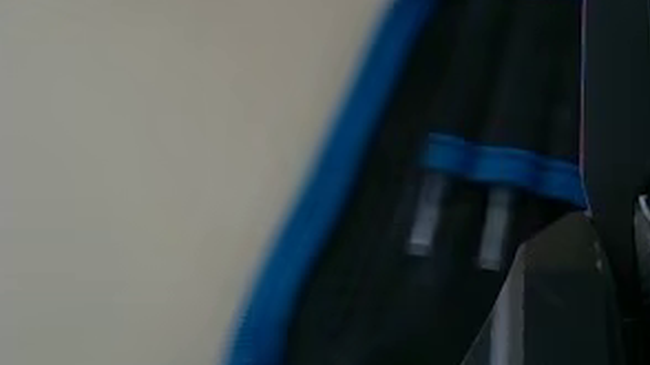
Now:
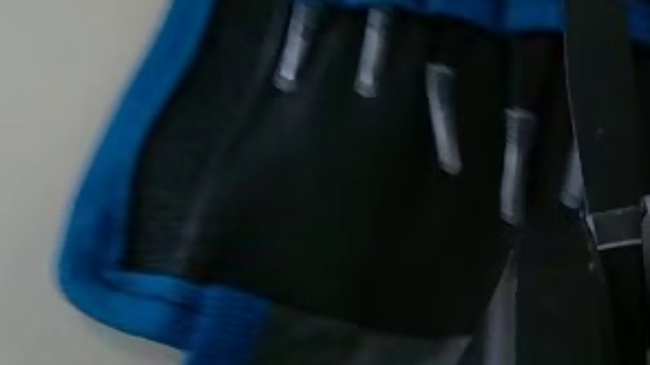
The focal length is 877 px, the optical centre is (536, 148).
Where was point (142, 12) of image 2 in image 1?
[291, 164]
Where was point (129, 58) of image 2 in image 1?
[278, 207]
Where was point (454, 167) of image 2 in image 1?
hidden
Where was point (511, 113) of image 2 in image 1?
hidden
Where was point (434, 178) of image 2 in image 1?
hidden
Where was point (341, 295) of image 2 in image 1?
out of view
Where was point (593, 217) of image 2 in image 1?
on the gripper
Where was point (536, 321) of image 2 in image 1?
on the gripper
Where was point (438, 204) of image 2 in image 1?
out of view
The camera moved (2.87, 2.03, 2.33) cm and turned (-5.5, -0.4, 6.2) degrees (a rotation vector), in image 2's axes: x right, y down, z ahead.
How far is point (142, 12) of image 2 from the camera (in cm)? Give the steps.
Match in image 1: (291, 164)
Lens distortion: small
Corrected for the turn = (291, 164) rotated by (5.5, 0.4, -6.2) degrees = (296, 106)
Shift in x = 296 − 142 = 154 px
Pixels from centre = 296 − 536 = -240 px
Depth = (focal length × move right − pixels from centre × move ahead) / shift = (877 × 2.87 − (-240) × 2.33) / 154 = (2516.99 − (-559.2)) / 154 = 3076.19 / 154 = 20.0 cm
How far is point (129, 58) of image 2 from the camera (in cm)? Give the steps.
Match in image 1: (278, 207)
Lens distortion: small
Corrected for the turn = (278, 207) rotated by (5.5, 0.4, -6.2) degrees = (289, 150)
Shift in x = 289 − 129 = 160 px
Pixels from centre = 289 − 536 = -247 px
Depth = (focal length × move right − pixels from centre × move ahead) / shift = (877 × 2.87 − (-247) × 2.33) / 160 = (2516.99 − (-575.51)) / 160 = 3092.5 / 160 = 19.3 cm
